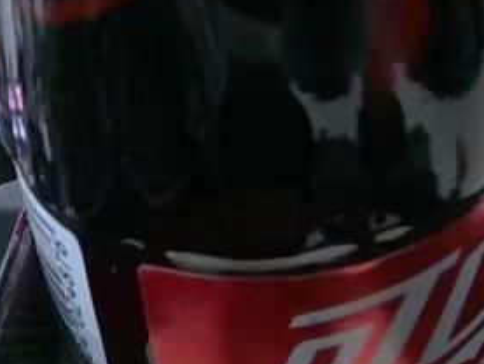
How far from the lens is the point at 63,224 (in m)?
0.059

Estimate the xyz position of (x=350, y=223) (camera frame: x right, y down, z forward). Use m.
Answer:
(0.008, 0.003, 0.055)

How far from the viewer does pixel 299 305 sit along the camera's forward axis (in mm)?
56

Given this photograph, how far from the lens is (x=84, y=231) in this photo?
5.8cm

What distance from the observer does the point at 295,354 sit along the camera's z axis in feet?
0.191

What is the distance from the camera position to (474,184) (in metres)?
0.059

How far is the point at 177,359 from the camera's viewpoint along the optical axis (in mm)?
60

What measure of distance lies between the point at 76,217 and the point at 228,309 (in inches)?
0.59

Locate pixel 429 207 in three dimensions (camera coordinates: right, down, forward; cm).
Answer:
(1.5, 0.2, 5.7)

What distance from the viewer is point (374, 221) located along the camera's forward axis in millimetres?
56

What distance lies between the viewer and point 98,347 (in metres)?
0.063

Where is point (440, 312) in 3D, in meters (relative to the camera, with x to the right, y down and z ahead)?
(0.017, 0.011, 0.061)

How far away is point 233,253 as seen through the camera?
0.055m

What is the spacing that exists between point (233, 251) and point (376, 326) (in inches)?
0.55
